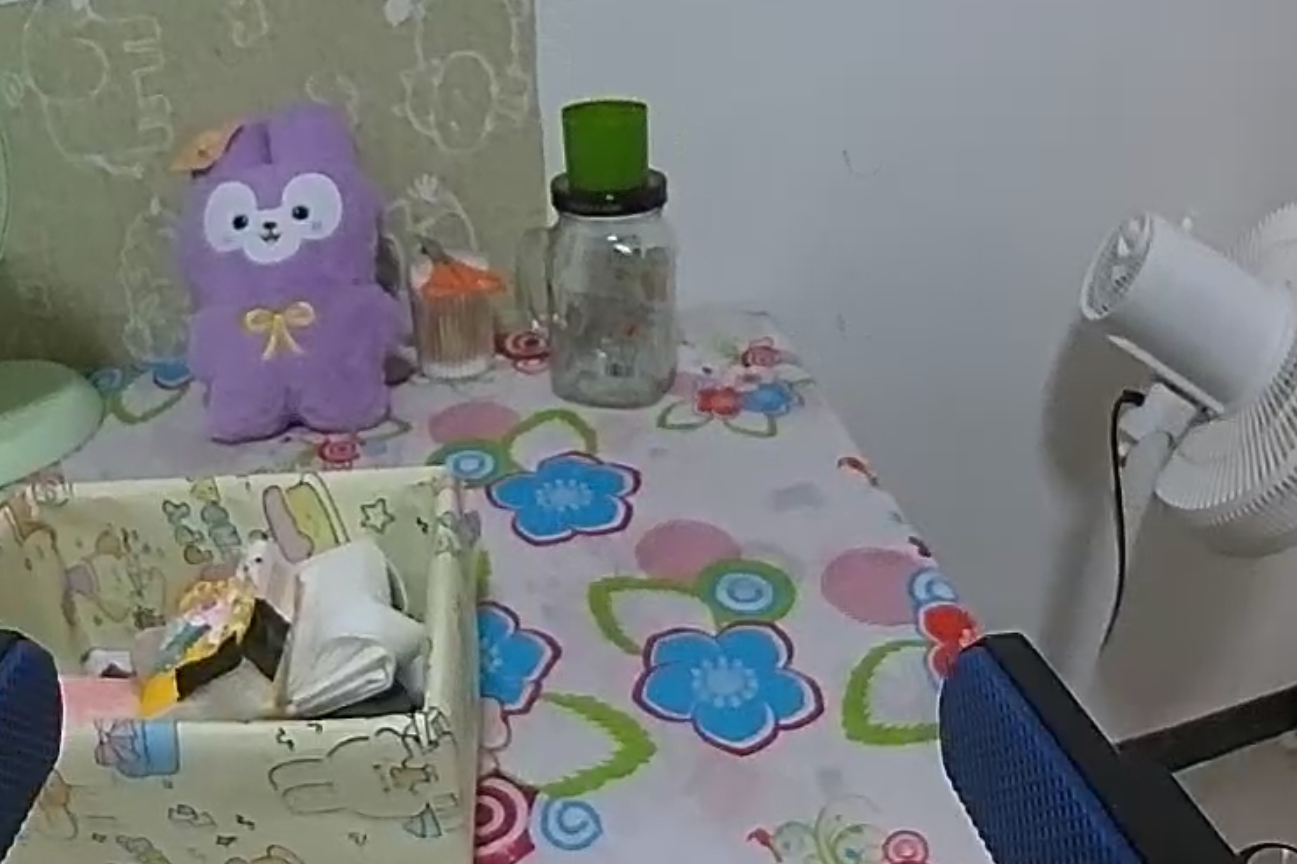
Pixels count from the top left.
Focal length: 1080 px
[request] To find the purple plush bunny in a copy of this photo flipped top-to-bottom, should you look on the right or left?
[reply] Left
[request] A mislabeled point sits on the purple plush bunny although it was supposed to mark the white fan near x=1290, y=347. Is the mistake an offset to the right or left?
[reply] Left
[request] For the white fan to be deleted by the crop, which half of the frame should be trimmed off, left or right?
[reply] Right
